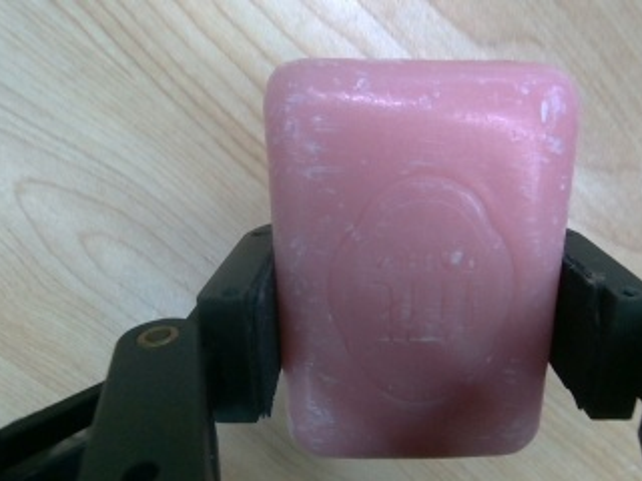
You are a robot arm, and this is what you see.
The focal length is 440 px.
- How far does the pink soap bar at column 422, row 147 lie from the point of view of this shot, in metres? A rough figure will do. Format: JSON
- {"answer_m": 0.07}
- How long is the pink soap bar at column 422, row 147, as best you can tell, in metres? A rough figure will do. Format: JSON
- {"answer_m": 0.07}
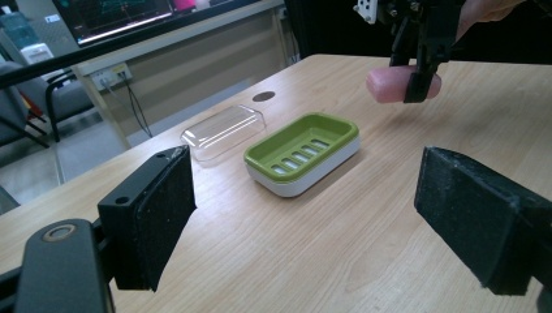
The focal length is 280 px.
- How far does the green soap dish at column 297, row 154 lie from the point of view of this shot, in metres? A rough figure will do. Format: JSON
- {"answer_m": 0.36}
